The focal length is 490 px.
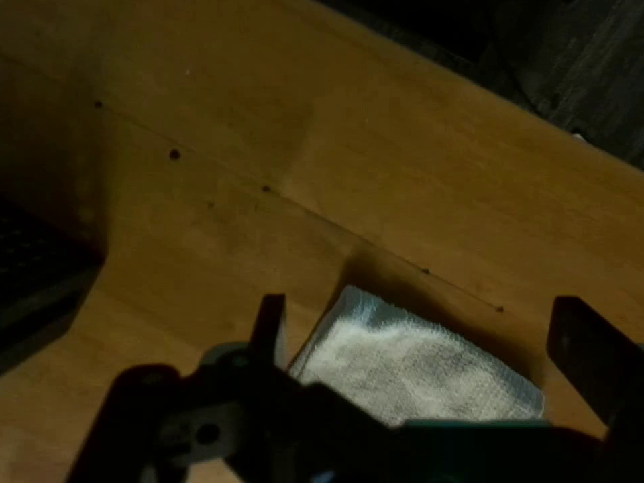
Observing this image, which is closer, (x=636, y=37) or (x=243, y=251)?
(x=243, y=251)

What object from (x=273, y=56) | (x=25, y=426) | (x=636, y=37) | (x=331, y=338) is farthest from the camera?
(x=636, y=37)

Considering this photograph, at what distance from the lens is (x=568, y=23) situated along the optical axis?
121.5 centimetres

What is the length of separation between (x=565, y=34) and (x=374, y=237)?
1.125m

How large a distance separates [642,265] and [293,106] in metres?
0.297

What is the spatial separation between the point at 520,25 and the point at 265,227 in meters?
1.120

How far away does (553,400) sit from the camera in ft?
1.338

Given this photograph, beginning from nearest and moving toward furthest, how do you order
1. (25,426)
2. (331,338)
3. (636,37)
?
(331,338) → (25,426) → (636,37)

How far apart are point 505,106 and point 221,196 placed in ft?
0.747

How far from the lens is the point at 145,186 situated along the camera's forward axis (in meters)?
0.398

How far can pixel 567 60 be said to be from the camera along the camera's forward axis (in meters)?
1.234

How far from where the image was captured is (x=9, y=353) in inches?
13.42

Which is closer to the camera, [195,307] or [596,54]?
[195,307]

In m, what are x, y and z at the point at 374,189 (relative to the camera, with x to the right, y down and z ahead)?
(0.041, -0.041, 0.384)

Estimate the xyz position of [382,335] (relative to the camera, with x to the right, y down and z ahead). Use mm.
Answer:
(48, 75, 393)

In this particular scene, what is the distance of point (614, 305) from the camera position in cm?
38.8

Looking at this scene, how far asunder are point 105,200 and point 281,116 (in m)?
0.160

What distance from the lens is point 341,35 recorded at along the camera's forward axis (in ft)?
1.199

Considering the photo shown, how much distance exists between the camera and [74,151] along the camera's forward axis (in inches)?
15.67

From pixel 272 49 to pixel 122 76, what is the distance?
120 mm

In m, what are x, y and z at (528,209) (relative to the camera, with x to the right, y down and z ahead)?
(0.160, -0.025, 0.379)

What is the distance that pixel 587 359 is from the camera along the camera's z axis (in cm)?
13.6

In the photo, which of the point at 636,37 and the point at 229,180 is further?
the point at 636,37
